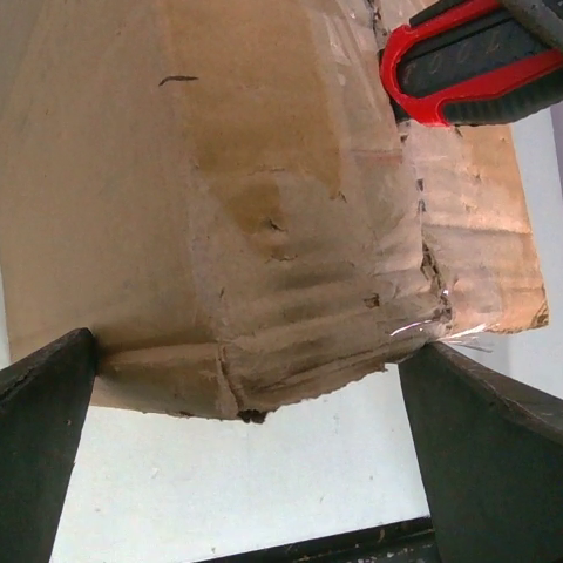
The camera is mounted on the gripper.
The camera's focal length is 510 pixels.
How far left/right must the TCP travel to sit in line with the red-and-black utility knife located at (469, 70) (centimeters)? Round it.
5cm right
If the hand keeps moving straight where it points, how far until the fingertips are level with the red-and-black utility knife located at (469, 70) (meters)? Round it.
0.03m
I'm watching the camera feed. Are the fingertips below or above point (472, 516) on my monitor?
above
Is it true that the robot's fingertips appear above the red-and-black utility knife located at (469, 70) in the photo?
no
